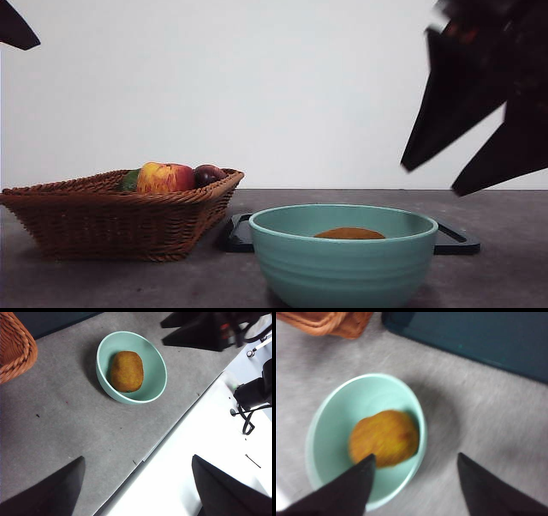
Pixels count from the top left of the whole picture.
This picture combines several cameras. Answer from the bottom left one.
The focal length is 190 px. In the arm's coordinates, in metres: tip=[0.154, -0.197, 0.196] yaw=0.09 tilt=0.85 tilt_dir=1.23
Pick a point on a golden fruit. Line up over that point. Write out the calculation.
Golden fruit: at (126, 370)
Going straight down, the gripper lands at: (86, 479)
Error right in the image ≈ 0.036 m
Error up in the image ≈ 0.158 m
Image right, in the arm's axes = (cos(yaw), sin(yaw)) = (cos(0.09), sin(0.09)) = (0.996, 0.090)
Image up, in the arm's axes = (-sin(yaw), cos(yaw)) = (-0.090, 0.996)
Move = error right × image right + error up × image up = 0.036 × (0.996, 0.090) + 0.158 × (-0.090, 0.996) = (0.022, 0.161) m
New position = tip + move = (0.154, -0.197) + (0.022, 0.161) = (0.176, -0.036) m
Length of the move = √(0.022² + 0.161²) = 0.162 m
Lined up before moving (within 0.02 m)? 0.162 ≥ 0.02, so no
